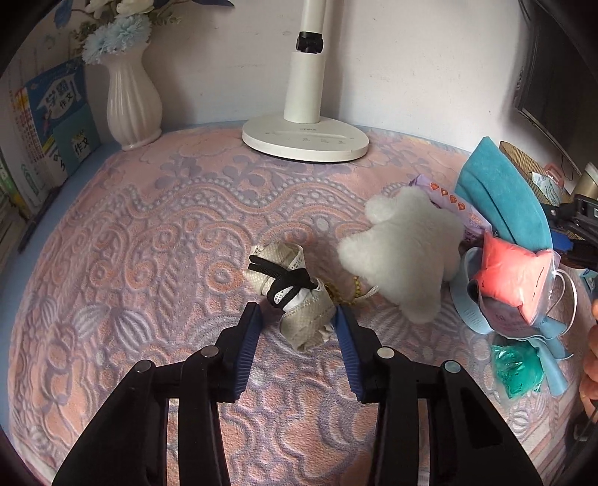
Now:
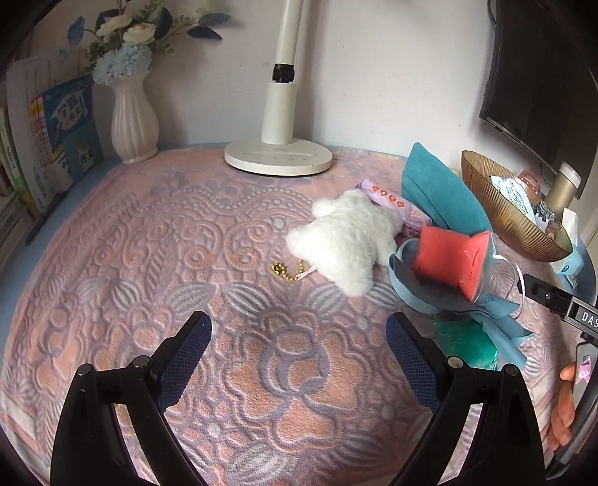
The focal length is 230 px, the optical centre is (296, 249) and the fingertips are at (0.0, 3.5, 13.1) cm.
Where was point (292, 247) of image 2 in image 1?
[347, 261]
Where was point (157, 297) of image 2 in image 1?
[175, 334]
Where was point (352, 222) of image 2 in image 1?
[420, 232]
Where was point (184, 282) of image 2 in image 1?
[210, 314]
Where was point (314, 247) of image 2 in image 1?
[377, 263]
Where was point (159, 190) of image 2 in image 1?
[165, 181]
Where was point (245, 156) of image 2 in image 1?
[269, 137]
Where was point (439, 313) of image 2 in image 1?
[496, 335]
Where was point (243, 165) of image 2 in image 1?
[267, 148]
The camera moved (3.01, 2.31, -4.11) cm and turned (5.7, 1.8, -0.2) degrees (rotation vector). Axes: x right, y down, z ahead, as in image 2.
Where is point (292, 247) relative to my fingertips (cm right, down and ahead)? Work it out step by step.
Same point in image 1: (347, 261)
Lens distortion: small
Corrected for the turn = (347, 261) rotated by (-5.7, -1.8, 0.2) degrees = (340, 284)
Parallax in x = 340 - 292 = 48 px
Pixels from centre = 340 - 296 = 44 px
Depth = (focal length · move right - pixels from centre · move ahead) / parallax = (230 · 3.01 - 44 · (-4.11)) / 48 = (692.3 - (-180.84)) / 48 = 873.14 / 48 = 18.2 cm
Right of the camera = (x - centre x) · depth / focal length = (292 - 296) · 18.2 / 230 = -0.3 cm
Down from the camera = (y - centre y) · depth / focal length = (247 - 249) · 18.2 / 230 = -0.2 cm
From the fingertips = (right, down, depth) - fingertips = (-0.3, -0.2, 18.2) - (0.0, 3.5, 13.1) = (-0.3, -3.7, 5.1) cm
Between the fingers? no
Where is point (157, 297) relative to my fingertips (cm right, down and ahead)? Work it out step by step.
Same point in image 1: (175, 334)
Lens distortion: significant, but it mostly cancels in the depth
Corrected for the turn = (175, 334) rotated by (-5.7, -1.8, 0.2) degrees = (160, 362)
Parallax in y = 362 - 297 = 65 px
Pixels from centre = 362 - 249 = 113 px
Depth = (focal length · move down - pixels from centre · move ahead) / parallax = (230 · 2.31 - 113 · (-4.11)) / 65 = (531.3 - (-464.43)) / 65 = 995.73 / 65 = 15.3 cm
Right of the camera ≈ -10.8 cm
Down from the camera ≈ 3.7 cm
From the fingertips = (right, down, depth) - fingertips = (-10.8, 3.7, 15.3) - (0.0, 3.5, 13.1) = (-10.8, 0.2, 2.2) cm
Between the fingers? no
